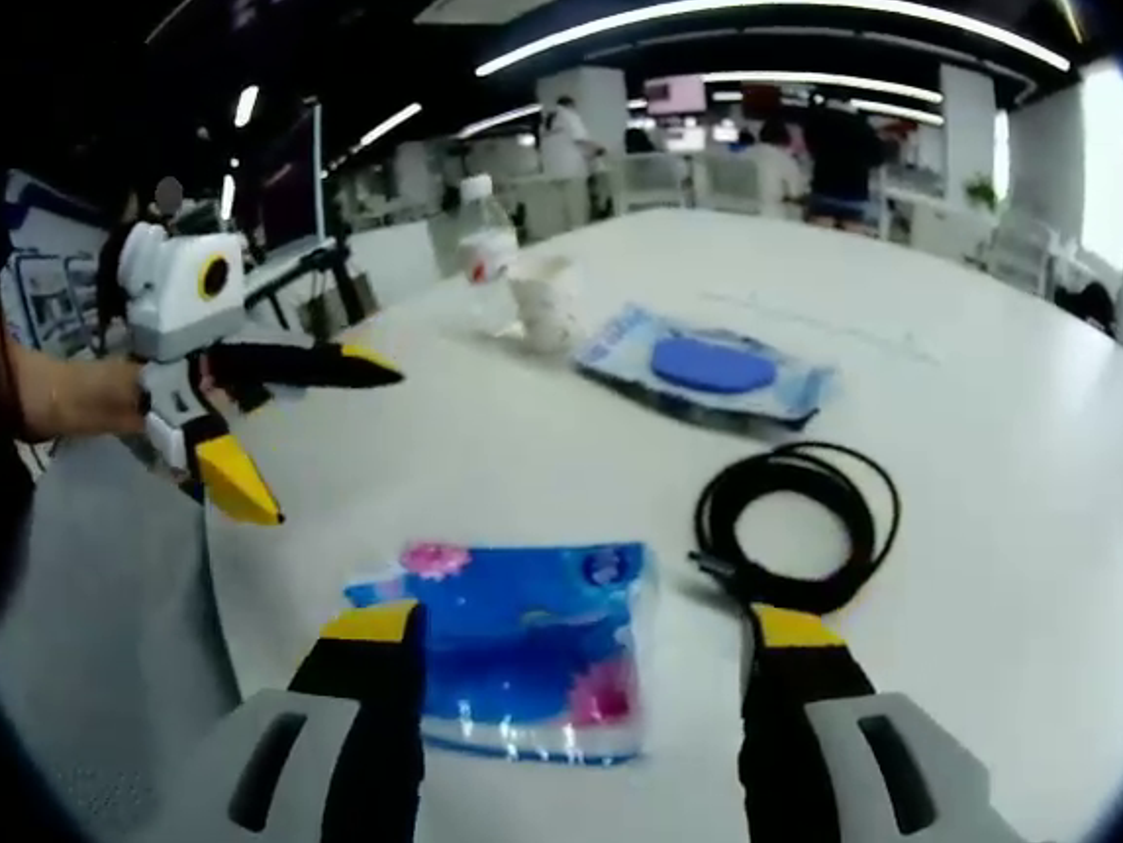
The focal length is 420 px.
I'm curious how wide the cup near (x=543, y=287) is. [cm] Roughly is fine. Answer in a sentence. A grasp on the cup near (x=543, y=287) requires a jaw opening of about 6 cm.
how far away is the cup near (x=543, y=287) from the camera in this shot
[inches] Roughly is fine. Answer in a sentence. The distance from the camera to the cup near (x=543, y=287) is 14 in.
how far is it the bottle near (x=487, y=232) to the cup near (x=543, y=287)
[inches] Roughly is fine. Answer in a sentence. The bottle near (x=487, y=232) and the cup near (x=543, y=287) sit about 4 in from each other.
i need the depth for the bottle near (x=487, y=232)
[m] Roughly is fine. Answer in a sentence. From where the picture was taken, the bottle near (x=487, y=232) is about 0.38 m away.
